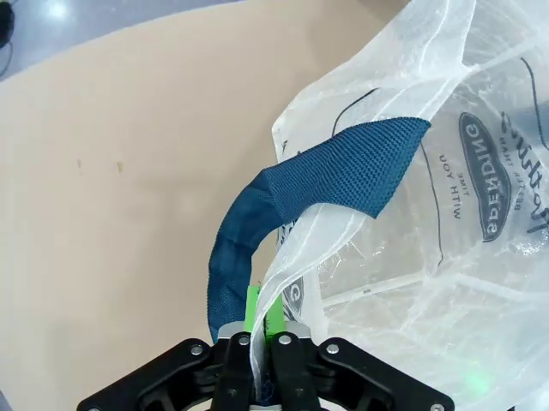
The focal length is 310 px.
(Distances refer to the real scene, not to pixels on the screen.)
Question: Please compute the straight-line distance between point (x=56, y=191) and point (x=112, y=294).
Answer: 15.7 centimetres

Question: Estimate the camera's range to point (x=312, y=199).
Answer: 11.1 centimetres

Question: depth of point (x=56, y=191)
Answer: 33.1 centimetres

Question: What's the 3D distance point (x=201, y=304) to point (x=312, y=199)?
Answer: 30.4 centimetres

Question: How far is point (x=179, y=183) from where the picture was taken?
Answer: 36.2 centimetres

